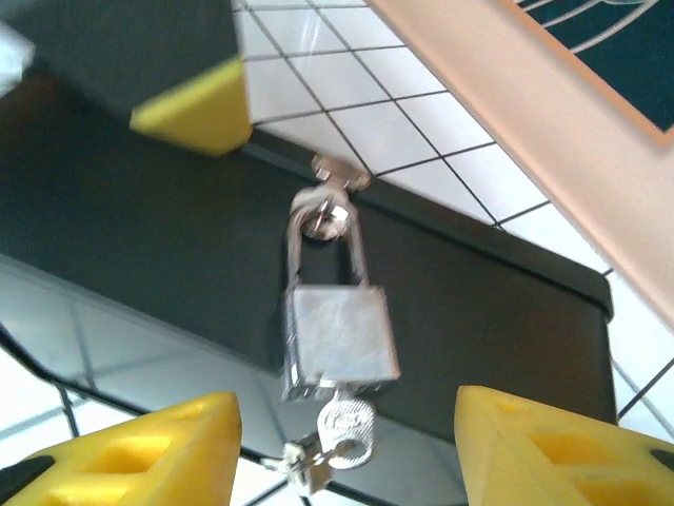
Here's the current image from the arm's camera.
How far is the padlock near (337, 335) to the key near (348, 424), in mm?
22 millimeters.
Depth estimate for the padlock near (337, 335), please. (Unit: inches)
4.2 inches.
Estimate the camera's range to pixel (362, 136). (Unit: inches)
17.9 inches.
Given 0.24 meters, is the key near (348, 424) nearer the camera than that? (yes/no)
Yes.
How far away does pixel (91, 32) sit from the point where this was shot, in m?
0.098 meters.
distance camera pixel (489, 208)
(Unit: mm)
447 millimeters.
